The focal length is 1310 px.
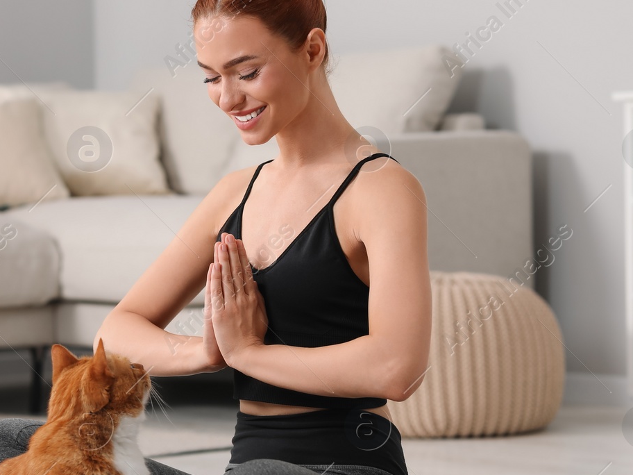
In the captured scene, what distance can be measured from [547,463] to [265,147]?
4.05ft

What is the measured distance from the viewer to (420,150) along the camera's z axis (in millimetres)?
3637

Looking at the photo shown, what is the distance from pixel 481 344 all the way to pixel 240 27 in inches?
73.3

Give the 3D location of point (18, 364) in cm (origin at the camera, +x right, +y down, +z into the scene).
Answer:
(-112, 47, 484)

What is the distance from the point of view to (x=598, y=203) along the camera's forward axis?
3899mm

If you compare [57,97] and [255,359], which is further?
[57,97]

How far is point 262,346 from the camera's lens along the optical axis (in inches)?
61.0

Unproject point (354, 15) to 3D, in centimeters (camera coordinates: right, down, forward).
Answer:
(13, -75, 446)

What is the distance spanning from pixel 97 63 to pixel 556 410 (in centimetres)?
282

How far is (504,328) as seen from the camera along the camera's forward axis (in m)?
3.30

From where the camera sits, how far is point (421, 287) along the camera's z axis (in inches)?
59.3

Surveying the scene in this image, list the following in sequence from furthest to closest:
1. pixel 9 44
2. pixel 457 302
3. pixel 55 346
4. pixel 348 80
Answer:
pixel 9 44
pixel 348 80
pixel 457 302
pixel 55 346

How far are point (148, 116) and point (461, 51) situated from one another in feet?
3.49

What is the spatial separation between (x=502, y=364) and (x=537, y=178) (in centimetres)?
94

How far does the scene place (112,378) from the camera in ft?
4.75

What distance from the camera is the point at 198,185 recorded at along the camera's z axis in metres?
4.32

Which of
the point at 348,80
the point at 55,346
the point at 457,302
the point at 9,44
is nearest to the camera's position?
the point at 55,346

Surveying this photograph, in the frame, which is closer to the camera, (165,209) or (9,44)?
(165,209)

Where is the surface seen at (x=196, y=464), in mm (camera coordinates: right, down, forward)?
(-266, 503, 2868)

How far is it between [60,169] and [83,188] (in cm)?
10

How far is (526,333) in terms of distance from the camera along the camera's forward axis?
3.34m

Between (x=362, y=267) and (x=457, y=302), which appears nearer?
(x=362, y=267)

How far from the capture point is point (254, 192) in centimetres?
177
